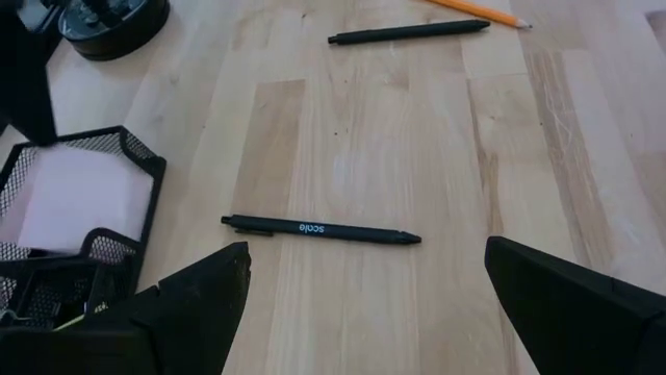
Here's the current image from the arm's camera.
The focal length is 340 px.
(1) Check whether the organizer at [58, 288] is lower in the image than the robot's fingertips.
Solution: Yes.
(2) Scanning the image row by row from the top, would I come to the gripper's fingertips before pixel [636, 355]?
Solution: Yes.
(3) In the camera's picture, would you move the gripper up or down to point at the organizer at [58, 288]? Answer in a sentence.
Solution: In the wrist camera image, pointing straight at the organizer requires the gripper to move down.
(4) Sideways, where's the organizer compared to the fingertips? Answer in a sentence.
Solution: The left/right gap between the gripper fingers and the organizer measures 20.7cm to the left.
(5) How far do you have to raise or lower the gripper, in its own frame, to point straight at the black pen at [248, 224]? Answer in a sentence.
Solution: The TCP, moving up or down in the tool frame to center on the black pen at [248, 224], needs to go 5.3cm down.
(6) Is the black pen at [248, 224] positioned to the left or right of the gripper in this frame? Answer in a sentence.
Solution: In this image, the black pen at [248, 224] sits on the gripper's left.
